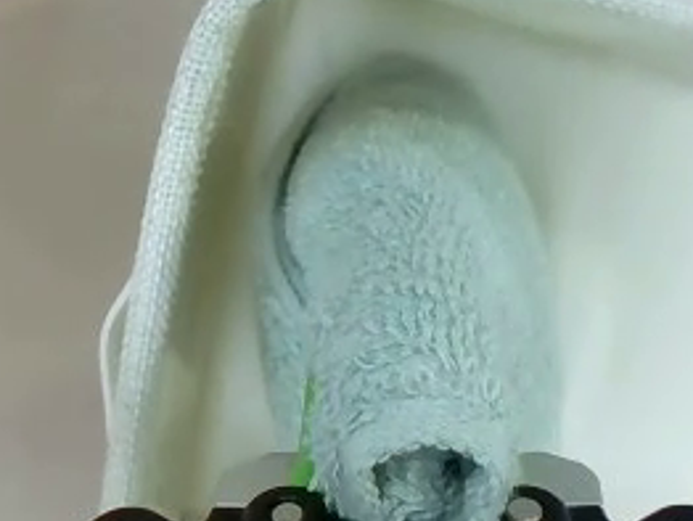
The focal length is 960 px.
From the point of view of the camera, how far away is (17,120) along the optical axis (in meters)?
0.298

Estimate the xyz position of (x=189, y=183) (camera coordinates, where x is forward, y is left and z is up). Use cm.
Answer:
(16.7, 2.8, 1.3)

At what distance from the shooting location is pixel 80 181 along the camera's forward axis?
1.003 feet

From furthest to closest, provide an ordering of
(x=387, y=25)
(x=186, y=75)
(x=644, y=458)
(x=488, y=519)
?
1. (x=644, y=458)
2. (x=387, y=25)
3. (x=186, y=75)
4. (x=488, y=519)

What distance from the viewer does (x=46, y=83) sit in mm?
294

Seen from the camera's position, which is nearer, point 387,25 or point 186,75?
point 186,75

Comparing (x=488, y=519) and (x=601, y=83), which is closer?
(x=488, y=519)

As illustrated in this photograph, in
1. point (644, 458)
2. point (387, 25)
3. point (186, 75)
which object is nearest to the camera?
point (186, 75)

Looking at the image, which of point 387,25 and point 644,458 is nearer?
point 387,25

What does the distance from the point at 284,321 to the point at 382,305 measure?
33 millimetres

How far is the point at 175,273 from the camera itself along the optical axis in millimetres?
172

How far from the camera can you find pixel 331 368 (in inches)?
5.10

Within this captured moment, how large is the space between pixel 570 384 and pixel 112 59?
0.622 ft

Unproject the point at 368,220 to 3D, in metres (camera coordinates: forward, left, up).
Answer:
(0.157, -0.004, 0.006)

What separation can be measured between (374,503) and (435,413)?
0.013 meters

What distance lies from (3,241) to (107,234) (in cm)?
3.7

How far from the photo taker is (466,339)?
5.03 inches

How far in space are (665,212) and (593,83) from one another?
5.2 centimetres

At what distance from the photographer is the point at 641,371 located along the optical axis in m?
0.330

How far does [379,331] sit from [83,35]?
7.80 inches

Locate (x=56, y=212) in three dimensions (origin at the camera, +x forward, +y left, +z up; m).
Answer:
(0.309, 0.096, 0.014)

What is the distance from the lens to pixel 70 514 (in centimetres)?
34.9

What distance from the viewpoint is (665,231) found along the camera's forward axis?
12.28 inches
